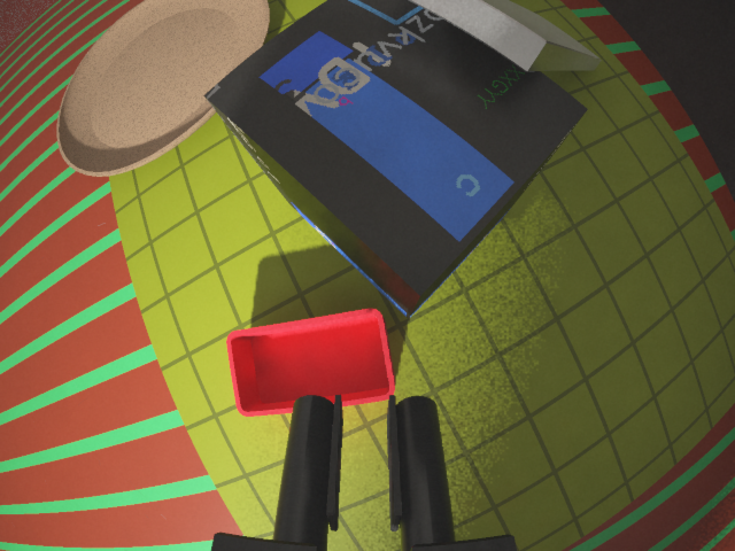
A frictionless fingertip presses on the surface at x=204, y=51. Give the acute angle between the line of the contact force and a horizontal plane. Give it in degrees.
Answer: 90°
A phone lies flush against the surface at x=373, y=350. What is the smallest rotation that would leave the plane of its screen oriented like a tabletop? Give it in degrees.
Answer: 0°
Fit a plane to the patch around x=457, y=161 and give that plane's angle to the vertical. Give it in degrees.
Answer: 90°
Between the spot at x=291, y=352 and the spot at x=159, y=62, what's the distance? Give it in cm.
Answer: 23.4 centimeters
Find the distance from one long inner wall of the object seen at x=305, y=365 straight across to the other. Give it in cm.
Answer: 3.4 centimeters
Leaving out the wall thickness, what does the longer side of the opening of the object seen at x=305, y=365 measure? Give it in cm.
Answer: 6.5 centimeters
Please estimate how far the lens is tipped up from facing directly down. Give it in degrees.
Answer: 11°
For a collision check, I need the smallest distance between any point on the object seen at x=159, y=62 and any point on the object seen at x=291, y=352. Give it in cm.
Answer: 11.5 centimeters
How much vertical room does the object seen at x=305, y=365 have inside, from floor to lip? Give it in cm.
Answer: 2.3 centimeters
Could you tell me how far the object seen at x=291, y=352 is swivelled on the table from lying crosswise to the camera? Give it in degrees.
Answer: 10°
